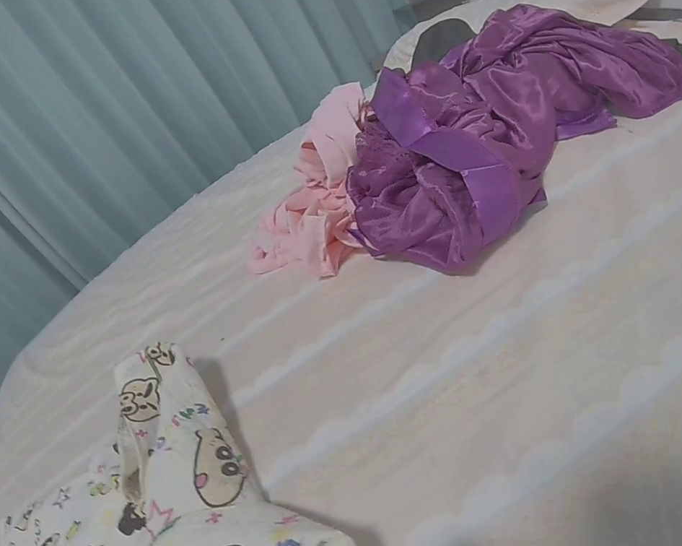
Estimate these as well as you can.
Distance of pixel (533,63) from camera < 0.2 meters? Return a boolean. False
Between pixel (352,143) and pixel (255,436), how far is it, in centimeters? My estimate is 28.3 centimeters.
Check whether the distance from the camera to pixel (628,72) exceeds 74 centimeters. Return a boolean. False
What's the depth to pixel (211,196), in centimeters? Close to 90.1 centimeters.
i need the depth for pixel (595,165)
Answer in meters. Roughly 0.277 meters.
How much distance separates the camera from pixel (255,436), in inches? The camera is 8.6 inches from pixel (255,436).
